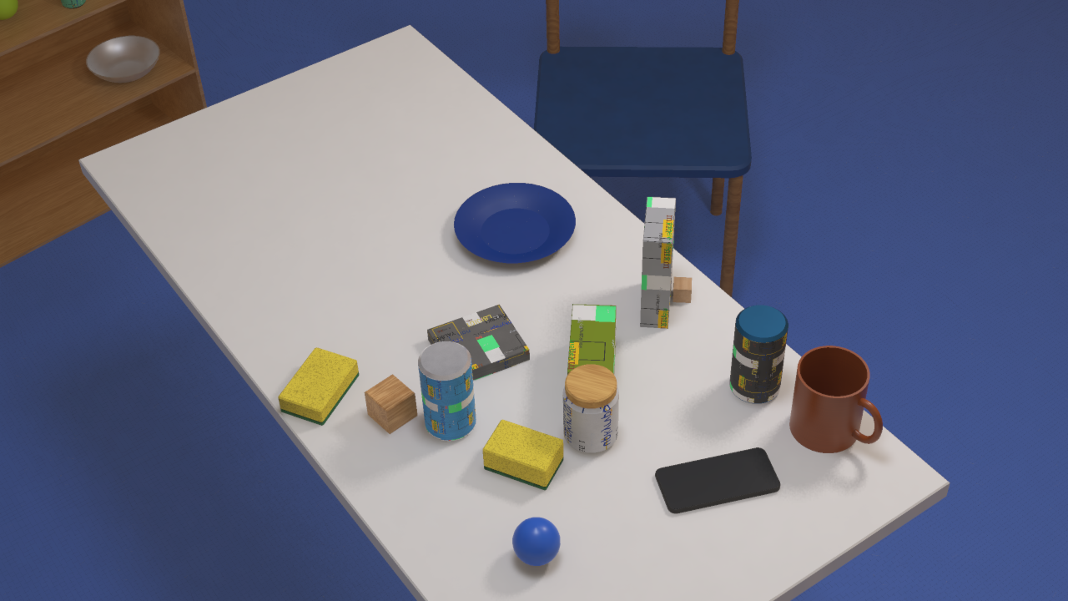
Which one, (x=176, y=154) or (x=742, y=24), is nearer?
(x=176, y=154)

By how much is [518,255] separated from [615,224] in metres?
0.160

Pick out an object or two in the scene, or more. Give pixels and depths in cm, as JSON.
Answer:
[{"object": "cube", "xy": [682, 290], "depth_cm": 204.5}]

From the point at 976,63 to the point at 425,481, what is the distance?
8.561 feet

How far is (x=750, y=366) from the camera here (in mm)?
1874

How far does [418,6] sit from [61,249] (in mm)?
1275

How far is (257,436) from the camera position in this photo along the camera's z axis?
10.082 feet

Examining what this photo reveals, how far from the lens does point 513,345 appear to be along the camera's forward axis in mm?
1979

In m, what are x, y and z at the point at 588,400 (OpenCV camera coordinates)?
(0.066, 0.121, 1.803)

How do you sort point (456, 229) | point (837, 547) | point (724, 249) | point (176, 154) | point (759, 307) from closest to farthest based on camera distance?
point (837, 547), point (759, 307), point (456, 229), point (176, 154), point (724, 249)

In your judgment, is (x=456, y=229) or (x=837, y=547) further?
(x=456, y=229)

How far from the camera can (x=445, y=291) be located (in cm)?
209.0

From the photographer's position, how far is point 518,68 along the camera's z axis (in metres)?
3.979

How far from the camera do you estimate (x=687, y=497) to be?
1.808 m

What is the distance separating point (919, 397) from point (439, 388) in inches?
62.23

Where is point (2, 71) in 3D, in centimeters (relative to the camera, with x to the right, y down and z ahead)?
(-126.8, -54.6, 353.9)

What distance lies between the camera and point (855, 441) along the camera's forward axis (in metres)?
1.874

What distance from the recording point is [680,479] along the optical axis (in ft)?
5.997
